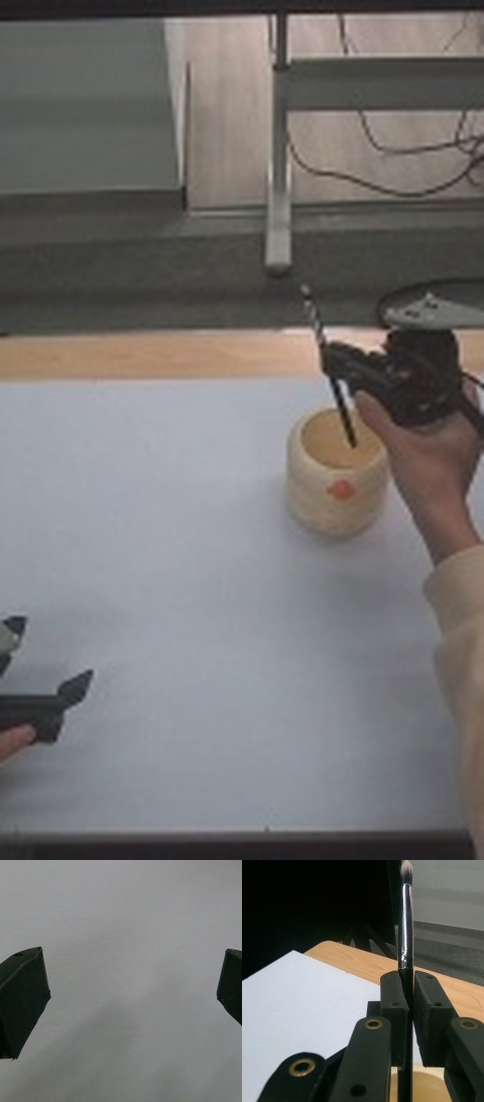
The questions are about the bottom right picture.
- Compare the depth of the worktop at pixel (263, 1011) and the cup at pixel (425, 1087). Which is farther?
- The worktop is farther.
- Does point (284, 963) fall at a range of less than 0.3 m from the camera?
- no
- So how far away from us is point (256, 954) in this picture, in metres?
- Estimated at 0.966 m.
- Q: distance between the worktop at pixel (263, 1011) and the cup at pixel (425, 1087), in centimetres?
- About 32.5 cm.
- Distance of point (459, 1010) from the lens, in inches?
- Estimated at 12.9 in.
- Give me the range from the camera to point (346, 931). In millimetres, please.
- 1358 mm.
